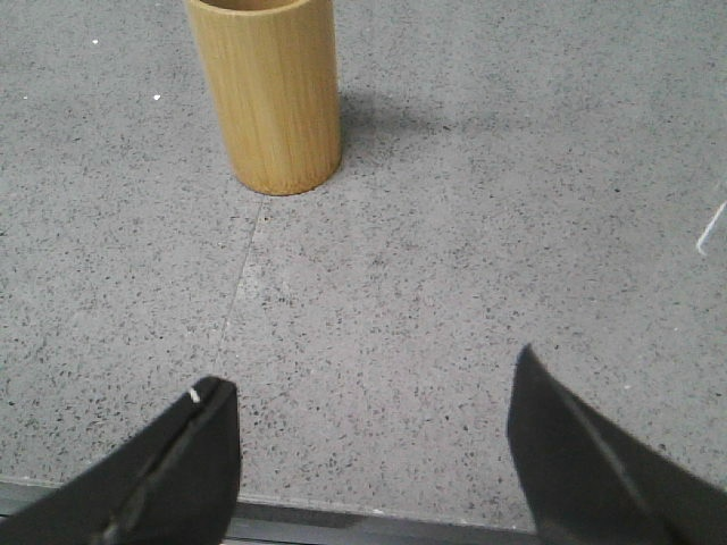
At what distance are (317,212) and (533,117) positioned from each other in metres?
0.18

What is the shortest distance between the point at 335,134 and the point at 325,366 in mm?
155

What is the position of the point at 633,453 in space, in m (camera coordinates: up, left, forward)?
(-0.027, -0.039, 0.080)

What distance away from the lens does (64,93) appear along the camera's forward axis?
0.46 meters

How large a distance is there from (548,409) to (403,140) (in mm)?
339

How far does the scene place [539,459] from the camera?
0.322ft

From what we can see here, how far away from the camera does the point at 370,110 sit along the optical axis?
0.44 metres

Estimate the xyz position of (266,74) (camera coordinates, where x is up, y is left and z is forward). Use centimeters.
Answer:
(10.0, 5.1, 30.4)

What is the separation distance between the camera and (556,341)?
31.1 cm

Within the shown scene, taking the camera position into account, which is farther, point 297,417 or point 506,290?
point 506,290

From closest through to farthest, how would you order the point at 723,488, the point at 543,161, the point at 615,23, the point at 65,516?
the point at 65,516 < the point at 723,488 < the point at 543,161 < the point at 615,23

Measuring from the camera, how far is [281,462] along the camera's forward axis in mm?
277

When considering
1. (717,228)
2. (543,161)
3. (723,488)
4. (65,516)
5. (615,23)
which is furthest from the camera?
(615,23)

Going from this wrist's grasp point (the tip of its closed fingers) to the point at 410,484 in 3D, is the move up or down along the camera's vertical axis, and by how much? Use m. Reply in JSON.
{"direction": "down", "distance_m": 0.075}

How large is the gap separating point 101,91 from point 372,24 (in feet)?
0.79

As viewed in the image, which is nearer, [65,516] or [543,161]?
[65,516]

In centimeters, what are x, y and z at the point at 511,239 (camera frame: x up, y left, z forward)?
(1.3, -9.6, 35.5)

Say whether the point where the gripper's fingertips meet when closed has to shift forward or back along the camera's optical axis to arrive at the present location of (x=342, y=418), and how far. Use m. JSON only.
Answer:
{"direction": "forward", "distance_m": 0.172}

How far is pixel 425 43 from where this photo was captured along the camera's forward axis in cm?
48.9

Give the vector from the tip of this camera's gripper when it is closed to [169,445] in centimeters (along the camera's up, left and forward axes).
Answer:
(0.4, 3.2, -3.1)

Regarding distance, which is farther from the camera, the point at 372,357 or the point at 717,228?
the point at 717,228

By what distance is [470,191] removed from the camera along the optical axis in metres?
0.38

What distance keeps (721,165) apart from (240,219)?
1.084 ft

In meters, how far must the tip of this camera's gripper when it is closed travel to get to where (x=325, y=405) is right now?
0.18

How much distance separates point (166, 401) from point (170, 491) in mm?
232

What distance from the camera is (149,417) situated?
0.961ft

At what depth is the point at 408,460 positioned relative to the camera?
10.81 inches
